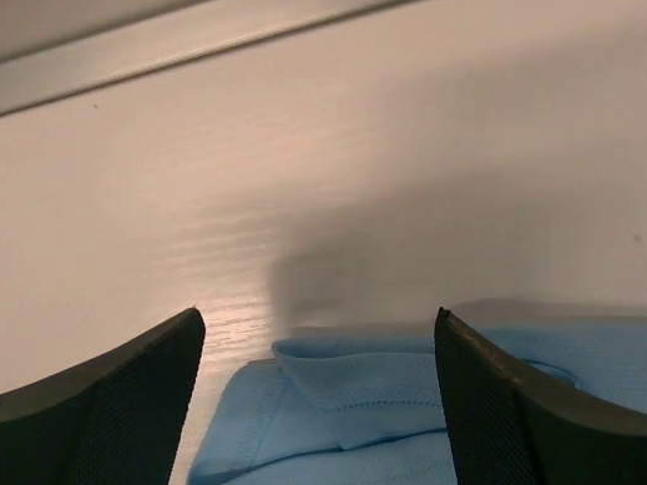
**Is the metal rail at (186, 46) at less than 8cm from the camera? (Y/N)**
N

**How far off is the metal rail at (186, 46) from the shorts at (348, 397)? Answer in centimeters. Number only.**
15.4

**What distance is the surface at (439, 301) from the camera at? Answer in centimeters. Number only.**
18.7

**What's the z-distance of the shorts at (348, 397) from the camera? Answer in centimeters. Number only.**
18.9

